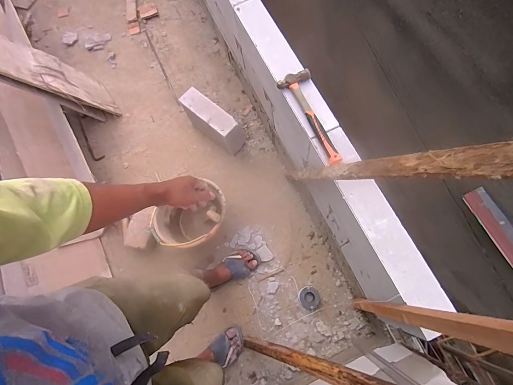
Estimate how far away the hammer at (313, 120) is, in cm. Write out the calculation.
Opposite edges: (297, 72), (331, 164)
Physical size parallel to the image plane ≈ 29.9 cm
Apparent size = √((331 - 297)² + (164 - 72)²) = 98 px
Focal length ≈ 300 px
Depth = focal length × physical size / apparent size = 300 × 29.9 / 98 = 91.5 cm
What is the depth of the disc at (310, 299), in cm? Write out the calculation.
Opposite edges: (309, 285), (309, 310)
Physical size parallel to the image plane ≈ 10.7 cm
Apparent size = 310 - 285 = 25 px
Depth = focal length × physical size / apparent size = 300 × 10.7 / 25 = 128.4 cm
